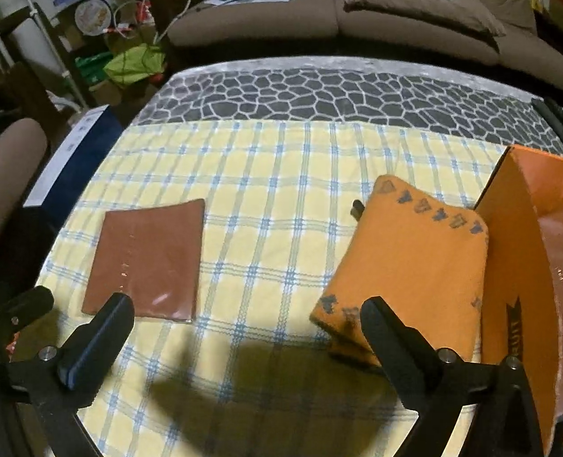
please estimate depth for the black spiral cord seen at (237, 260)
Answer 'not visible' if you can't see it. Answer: not visible
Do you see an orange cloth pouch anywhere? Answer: Yep.
